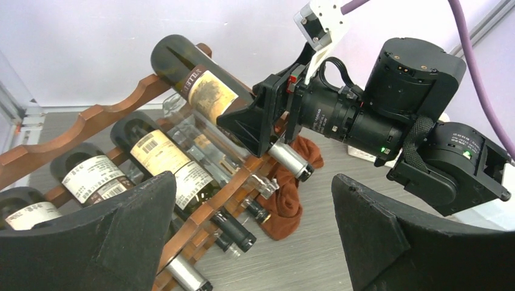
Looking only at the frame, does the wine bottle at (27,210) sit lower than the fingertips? Yes.
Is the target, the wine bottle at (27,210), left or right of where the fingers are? Left.
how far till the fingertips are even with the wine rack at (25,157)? Around 102 mm.
